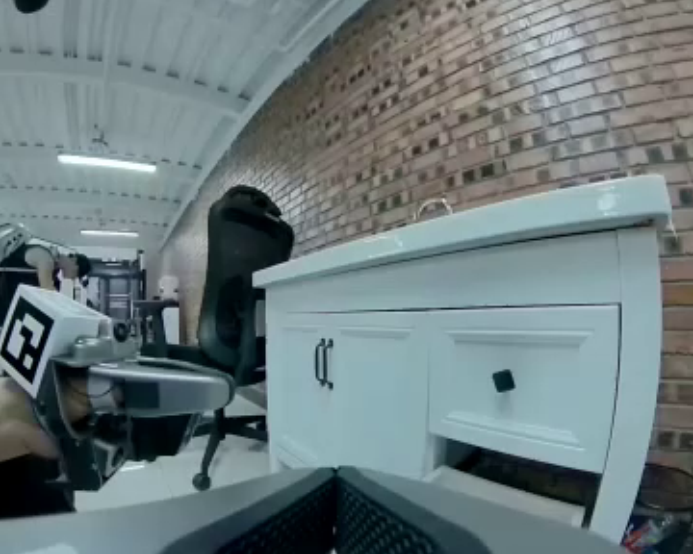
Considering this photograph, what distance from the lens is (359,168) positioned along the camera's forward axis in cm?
137.6

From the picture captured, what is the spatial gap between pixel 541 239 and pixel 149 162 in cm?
439.3

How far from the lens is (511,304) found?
0.394 m

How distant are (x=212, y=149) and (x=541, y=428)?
4176mm

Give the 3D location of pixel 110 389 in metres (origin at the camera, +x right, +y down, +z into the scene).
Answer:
(-0.169, 0.074, 0.160)

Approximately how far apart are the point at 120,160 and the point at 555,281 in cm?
439.5

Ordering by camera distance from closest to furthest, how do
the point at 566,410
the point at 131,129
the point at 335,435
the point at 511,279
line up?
1. the point at 566,410
2. the point at 511,279
3. the point at 335,435
4. the point at 131,129

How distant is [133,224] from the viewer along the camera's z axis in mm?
4261

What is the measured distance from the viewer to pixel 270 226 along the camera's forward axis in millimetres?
1215

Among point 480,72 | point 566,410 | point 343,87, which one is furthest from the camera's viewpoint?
point 343,87

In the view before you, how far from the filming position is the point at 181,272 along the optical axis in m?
3.745

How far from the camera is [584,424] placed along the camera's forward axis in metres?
0.287

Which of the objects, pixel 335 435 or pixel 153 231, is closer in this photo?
pixel 335 435

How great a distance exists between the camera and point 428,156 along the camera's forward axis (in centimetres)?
108.2

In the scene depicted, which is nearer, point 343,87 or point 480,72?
point 480,72

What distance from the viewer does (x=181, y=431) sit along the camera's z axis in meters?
0.205

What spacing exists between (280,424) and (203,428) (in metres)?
0.560

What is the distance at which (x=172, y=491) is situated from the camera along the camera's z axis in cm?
77.1

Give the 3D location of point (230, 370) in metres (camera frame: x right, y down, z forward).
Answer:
(-0.456, 0.355, 1.035)

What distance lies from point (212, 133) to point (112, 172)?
6.081ft

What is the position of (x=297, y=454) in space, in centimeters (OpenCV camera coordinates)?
(-15.0, 54.4, 77.5)

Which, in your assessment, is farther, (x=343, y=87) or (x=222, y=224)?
(x=343, y=87)

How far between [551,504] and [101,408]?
573mm
